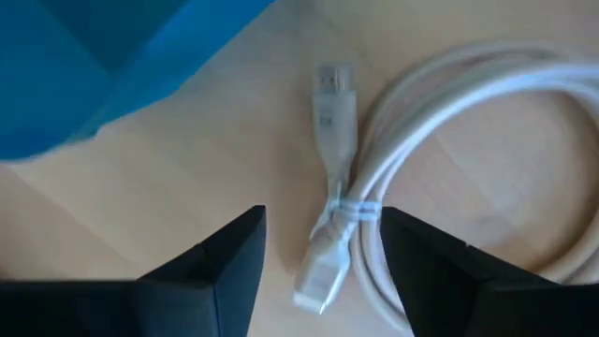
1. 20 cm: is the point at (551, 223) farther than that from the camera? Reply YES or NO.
NO
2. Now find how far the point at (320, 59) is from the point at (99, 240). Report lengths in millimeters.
131 mm
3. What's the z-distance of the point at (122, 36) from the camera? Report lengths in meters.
0.121 m
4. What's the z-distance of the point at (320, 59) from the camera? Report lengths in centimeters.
12.5 cm
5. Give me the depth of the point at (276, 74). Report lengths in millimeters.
126 mm
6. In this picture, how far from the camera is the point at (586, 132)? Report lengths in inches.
5.3 in
